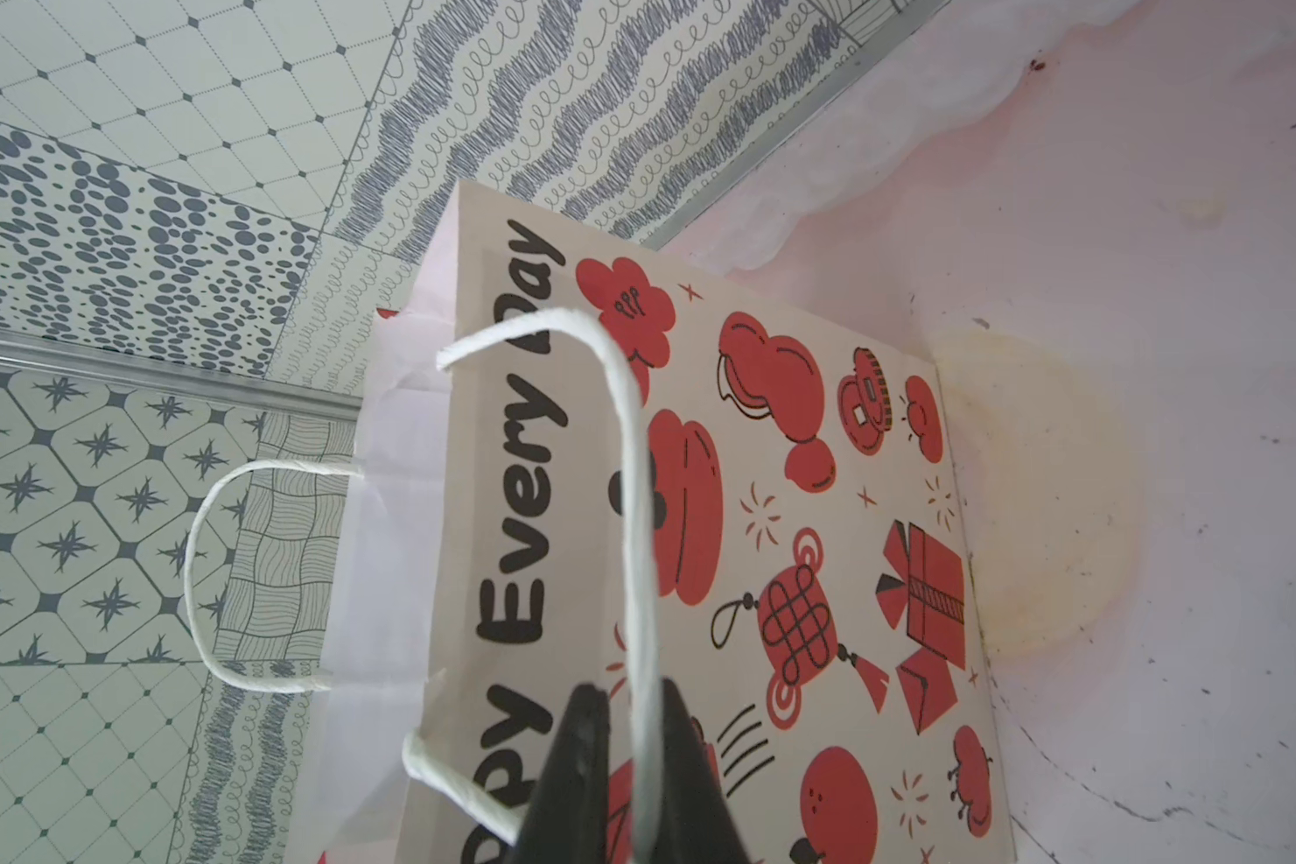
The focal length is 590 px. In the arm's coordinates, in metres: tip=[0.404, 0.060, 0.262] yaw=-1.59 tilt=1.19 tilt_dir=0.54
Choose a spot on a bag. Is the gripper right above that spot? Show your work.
Bag: at (784, 499)
Where the gripper would land: (1131, 695)
Error right in the picture ≈ -0.045 m
Error up in the picture ≈ 0.058 m
Picture right, in the arm's axes = (cos(yaw), sin(yaw)) = (cos(-1.59), sin(-1.59)) = (-0.019, -1.000)
Picture up, in the arm's axes = (-sin(yaw), cos(yaw)) = (1.000, -0.019)
Move = error right · picture right + error up · picture up = -0.045 · (-0.019, -1.000) + 0.058 · (1.000, -0.019) = (0.059, 0.044) m
New position = tip + move = (0.404, 0.060) + (0.059, 0.044) = (0.463, 0.104) m
Distance to move = √(0.059² + 0.044²) = 0.074 m
Lined up (within 0.02 m)? 0.074 ≥ 0.02, so no
